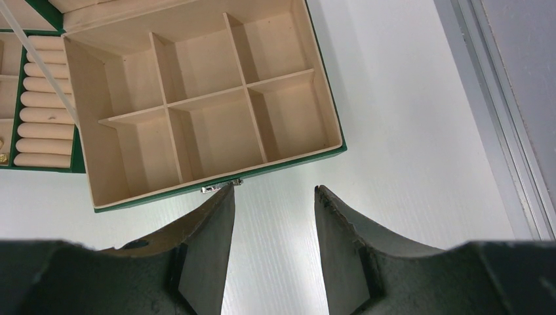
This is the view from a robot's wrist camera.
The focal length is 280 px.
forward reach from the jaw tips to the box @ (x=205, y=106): 152 mm
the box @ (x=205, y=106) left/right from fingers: Left: 74 mm
